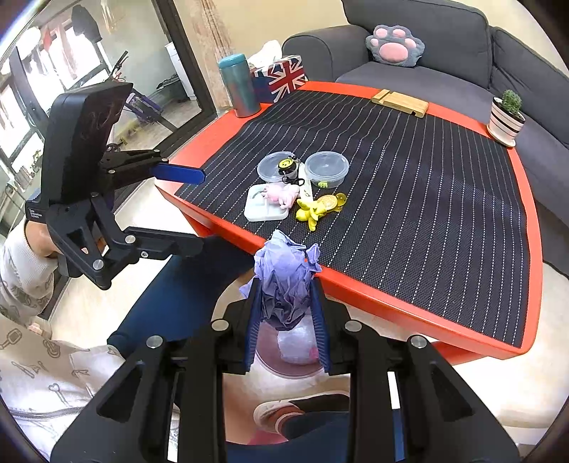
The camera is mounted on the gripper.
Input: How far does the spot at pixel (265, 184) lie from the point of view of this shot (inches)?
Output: About 12.0in.
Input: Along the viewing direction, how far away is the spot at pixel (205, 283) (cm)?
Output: About 37.5cm.
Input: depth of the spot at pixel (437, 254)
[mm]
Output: About 208mm.
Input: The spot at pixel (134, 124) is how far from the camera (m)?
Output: About 2.030m.
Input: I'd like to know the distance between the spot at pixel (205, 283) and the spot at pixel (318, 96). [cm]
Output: About 50.1cm.
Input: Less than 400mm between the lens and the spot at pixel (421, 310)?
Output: Yes.
